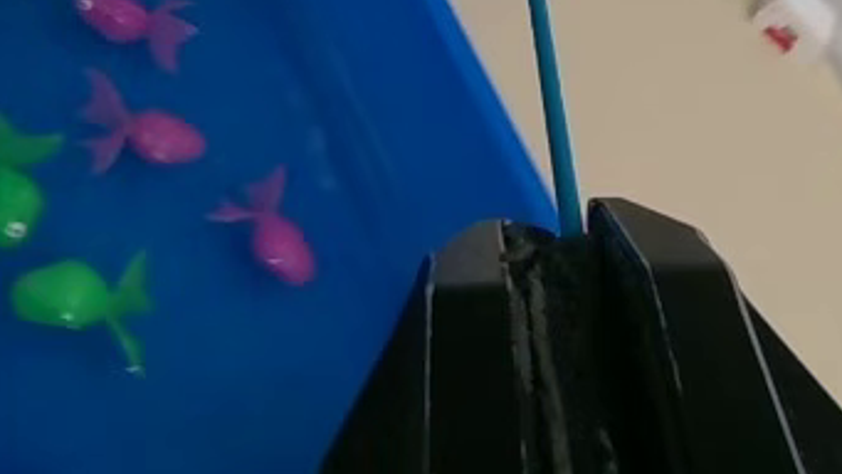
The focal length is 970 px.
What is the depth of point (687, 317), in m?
0.068
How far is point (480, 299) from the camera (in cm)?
7.1
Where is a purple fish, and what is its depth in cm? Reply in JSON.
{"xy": [114, 13], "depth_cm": 30.3}
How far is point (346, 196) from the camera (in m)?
0.336
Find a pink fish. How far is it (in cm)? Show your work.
Position in the image: (280, 248)
Edges: (247, 195), (298, 282)
Span in pixels = √((298 − 247)² + (282 − 195)²) = 101 px
Physical span ≈ 3.3 cm
Depth = focal length × physical span ÷ span in pixels = 970 × 3.3 ÷ 101 = 31.7 cm
